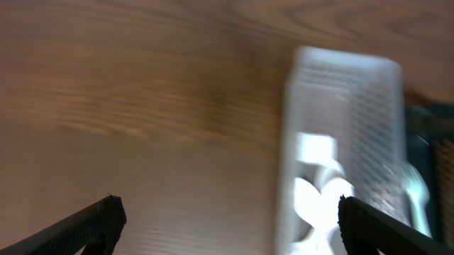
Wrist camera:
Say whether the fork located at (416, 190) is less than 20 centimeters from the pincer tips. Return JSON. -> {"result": false}
